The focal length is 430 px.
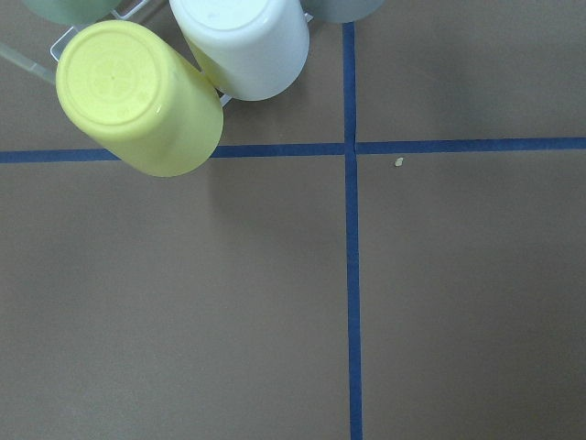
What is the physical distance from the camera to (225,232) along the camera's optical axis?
1.153ft

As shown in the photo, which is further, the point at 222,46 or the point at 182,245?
the point at 182,245

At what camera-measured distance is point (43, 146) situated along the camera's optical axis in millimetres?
357

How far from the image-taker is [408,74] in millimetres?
347

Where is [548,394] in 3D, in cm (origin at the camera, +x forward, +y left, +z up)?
(34.3, -20.7, -13.9)

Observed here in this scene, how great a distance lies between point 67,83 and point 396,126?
0.793ft

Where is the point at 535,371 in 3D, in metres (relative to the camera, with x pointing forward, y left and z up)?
(0.343, -0.195, -0.121)

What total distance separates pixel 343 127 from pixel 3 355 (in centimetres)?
34.3

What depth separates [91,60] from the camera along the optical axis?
7.68 inches

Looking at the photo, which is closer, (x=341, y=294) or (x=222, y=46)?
(x=222, y=46)

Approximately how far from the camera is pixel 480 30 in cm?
34.5

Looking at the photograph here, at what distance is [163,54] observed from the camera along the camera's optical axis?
0.199 m

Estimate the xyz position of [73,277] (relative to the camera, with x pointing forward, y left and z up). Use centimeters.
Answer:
(35.6, 18.4, -4.6)

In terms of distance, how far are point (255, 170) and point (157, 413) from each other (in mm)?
218

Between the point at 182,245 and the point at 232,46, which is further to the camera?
the point at 182,245

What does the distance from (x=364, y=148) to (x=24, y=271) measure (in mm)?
302

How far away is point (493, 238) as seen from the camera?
344mm

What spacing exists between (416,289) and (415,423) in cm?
11.0

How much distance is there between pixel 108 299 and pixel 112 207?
3.01 inches

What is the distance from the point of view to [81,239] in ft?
1.166

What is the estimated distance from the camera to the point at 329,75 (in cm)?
34.9
